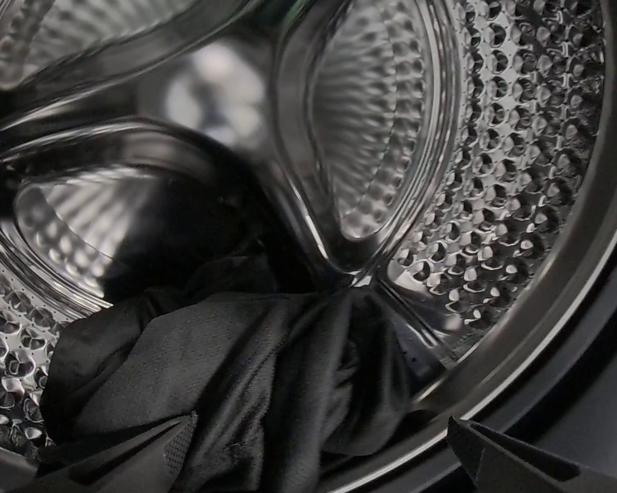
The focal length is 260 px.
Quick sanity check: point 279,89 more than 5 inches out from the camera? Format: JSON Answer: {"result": true}
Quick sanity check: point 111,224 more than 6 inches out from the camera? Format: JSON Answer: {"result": true}
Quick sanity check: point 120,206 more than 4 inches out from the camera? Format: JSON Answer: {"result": true}
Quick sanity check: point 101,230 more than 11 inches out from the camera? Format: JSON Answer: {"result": false}
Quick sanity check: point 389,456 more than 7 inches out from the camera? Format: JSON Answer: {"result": false}
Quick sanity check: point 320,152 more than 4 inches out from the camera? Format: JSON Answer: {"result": true}
